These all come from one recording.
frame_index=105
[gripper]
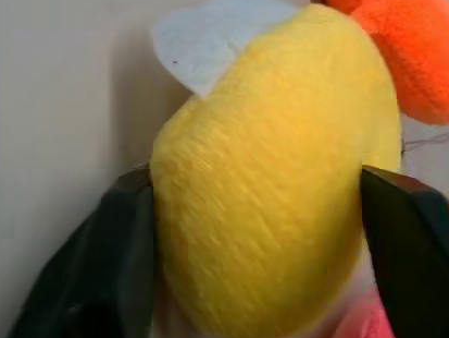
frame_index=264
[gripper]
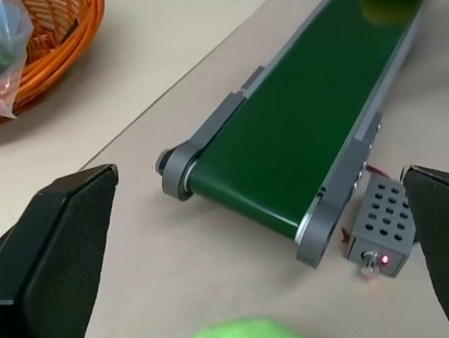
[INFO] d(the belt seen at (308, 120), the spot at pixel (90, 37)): 217 mm
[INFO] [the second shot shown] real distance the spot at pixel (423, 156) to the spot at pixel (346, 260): 131 mm
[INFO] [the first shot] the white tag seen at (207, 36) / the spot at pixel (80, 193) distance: 44 mm
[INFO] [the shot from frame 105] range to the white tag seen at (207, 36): 97 mm
